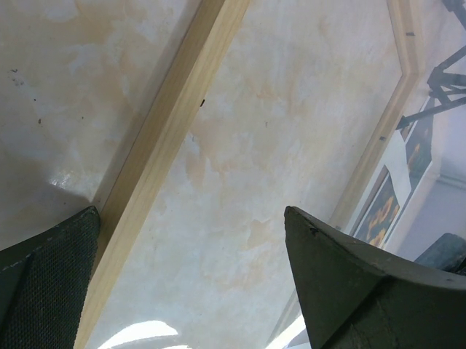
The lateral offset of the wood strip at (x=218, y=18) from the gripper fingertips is 0.012 m to the right.
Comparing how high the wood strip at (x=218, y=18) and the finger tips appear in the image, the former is higher.
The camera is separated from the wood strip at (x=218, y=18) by 0.153 m.
